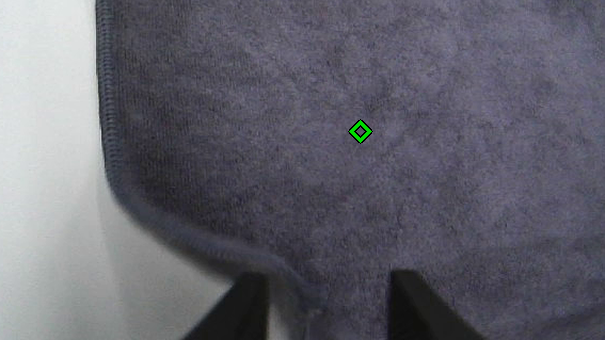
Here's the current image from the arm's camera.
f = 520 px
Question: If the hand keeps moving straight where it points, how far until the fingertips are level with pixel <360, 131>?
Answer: It's 12.8 centimetres.

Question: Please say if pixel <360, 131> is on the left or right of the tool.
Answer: Right, I think.

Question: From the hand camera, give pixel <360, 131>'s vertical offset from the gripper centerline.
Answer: 0.5 centimetres up in the wrist view.

